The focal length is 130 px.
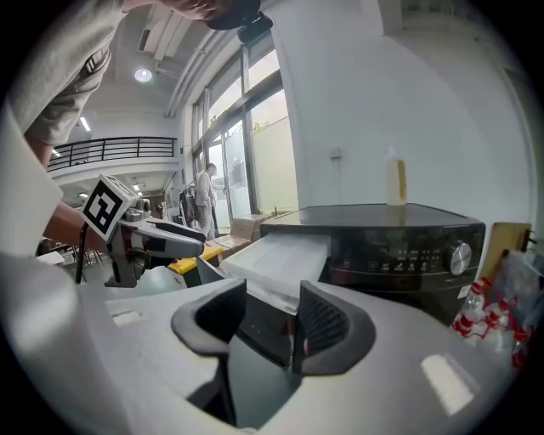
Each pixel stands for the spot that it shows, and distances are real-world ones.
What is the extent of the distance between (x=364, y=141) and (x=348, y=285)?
0.990m

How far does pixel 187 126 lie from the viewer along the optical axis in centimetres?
290.3

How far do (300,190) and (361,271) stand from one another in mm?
975

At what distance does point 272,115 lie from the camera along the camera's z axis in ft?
4.907

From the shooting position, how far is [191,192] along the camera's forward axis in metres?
2.633

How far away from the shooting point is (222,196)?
2.548 metres

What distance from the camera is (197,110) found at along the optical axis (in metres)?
2.806

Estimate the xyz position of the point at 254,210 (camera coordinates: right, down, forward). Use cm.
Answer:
(-31.0, -12.8, 197.5)

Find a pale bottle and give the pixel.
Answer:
(396,180)

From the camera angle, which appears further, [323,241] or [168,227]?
[323,241]

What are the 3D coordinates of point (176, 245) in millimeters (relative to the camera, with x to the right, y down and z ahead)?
(-125, 34, 139)

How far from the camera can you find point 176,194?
3785 mm

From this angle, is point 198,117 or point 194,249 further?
point 198,117

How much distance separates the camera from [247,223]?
1.473 m

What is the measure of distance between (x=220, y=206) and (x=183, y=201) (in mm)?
922

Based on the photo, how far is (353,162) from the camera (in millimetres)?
824

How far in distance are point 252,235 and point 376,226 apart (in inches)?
49.55
